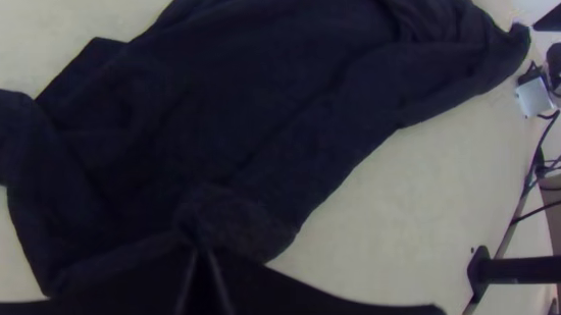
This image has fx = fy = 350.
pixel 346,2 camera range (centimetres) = 31
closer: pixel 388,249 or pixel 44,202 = pixel 44,202
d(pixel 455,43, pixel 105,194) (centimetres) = 40
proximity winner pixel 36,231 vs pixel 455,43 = pixel 36,231
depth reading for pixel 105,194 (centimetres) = 19
